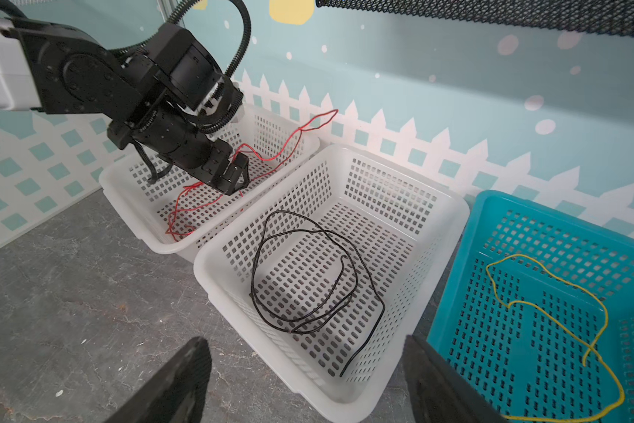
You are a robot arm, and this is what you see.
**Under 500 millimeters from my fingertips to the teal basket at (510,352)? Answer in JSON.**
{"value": true}

